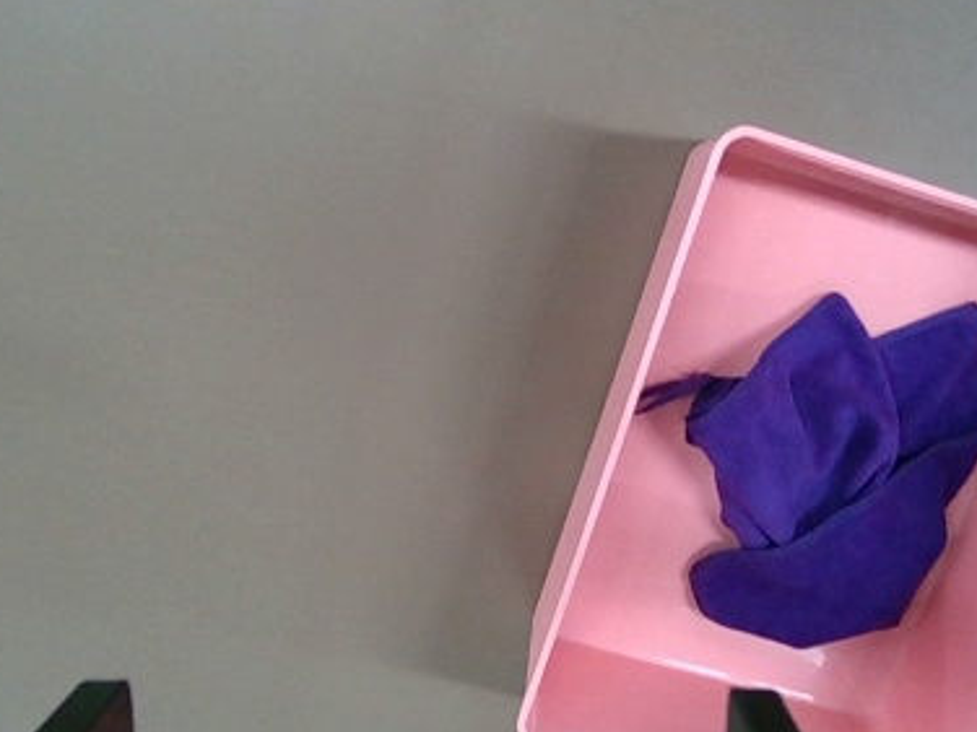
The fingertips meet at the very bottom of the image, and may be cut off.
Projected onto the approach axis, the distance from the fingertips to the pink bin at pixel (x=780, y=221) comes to 391 mm.
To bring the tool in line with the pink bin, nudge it right.
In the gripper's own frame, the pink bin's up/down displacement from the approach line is 81 mm up.
